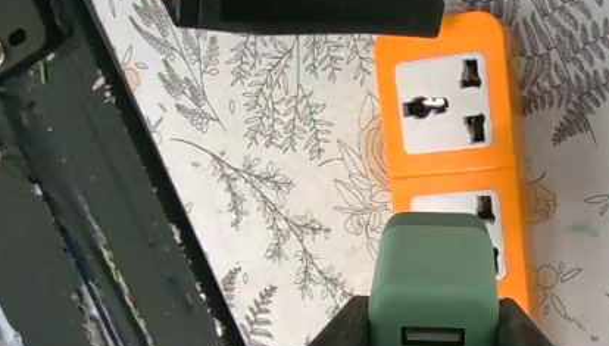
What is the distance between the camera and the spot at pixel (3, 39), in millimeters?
Its depth is about 341 millimeters.

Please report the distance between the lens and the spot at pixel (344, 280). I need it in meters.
Roughly 0.288 meters from the viewpoint.

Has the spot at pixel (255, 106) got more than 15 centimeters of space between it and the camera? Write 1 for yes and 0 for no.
1

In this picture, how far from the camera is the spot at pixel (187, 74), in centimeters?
31.1 centimeters.

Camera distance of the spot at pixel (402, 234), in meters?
The spot at pixel (402, 234) sits about 0.146 meters away.

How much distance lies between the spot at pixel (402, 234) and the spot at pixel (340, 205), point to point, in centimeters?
Looks like 13.9 centimeters.

